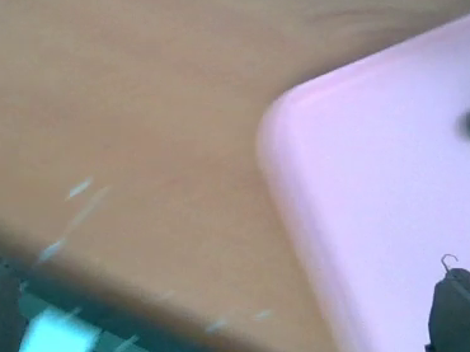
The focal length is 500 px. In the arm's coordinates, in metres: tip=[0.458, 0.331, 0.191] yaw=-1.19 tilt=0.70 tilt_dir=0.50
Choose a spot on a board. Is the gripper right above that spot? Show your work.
Board: at (388, 178)
Spot straight below the gripper: (264, 259)
Error right in the picture ≈ 0.066 m
Error up in the picture ≈ 0.042 m
Picture right, in the arm's axes = (cos(yaw), sin(yaw)) = (cos(-1.19), sin(-1.19)) = (0.372, -0.928)
Picture up, in the arm's axes = (-sin(yaw), cos(yaw)) = (0.928, 0.372)
Move = error right × picture right + error up × picture up = 0.066 × (0.372, -0.928) + 0.042 × (0.928, 0.372) = (0.064, -0.046) m
New position = tip + move = (0.458, 0.331) + (0.064, -0.046) = (0.522, 0.285) m
Length of the move = √(0.064² + (-0.046)²) = 0.079 m
Lined up (within 0.02 m)? 0.079 ≥ 0.02, so no
